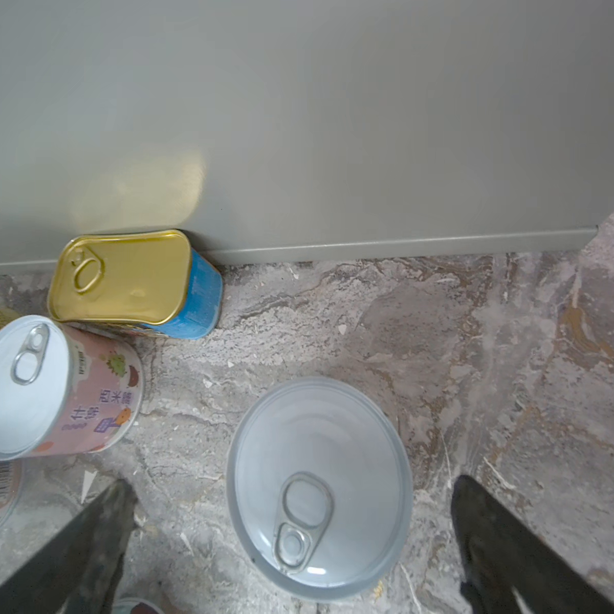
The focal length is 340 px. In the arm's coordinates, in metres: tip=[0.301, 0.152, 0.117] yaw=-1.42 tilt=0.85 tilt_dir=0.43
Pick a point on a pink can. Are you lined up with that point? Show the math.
Pink can: pixel (55, 385)
Spot straight below the gripper: (321, 476)
Error right in the image ≈ -0.145 m
Error up in the image ≈ 0.038 m
Image right, in the arm's axes = (cos(yaw), sin(yaw)) = (cos(-1.42), sin(-1.42)) = (0.150, -0.989)
Image up, in the arm's axes = (-sin(yaw), cos(yaw)) = (0.989, 0.150)
Move = error right × image right + error up × image up = -0.145 × (0.150, -0.989) + 0.038 × (0.989, 0.150) = (0.016, 0.149) m
New position = tip + move = (0.301, 0.152) + (0.016, 0.149) = (0.317, 0.301) m
Length of the move = √(0.016² + 0.149²) = 0.150 m
Lined up (within 0.02 m)? 0.150 ≥ 0.02, so no
